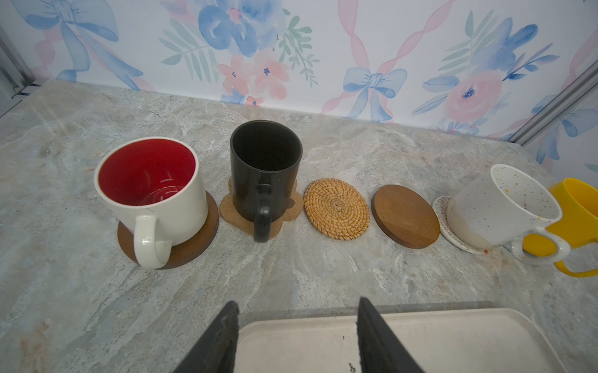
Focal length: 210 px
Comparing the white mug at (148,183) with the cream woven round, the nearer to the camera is the white mug.
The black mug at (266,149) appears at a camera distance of 28.1cm.
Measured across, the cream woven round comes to 10.6cm.
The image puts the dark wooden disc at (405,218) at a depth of 33.0cm.
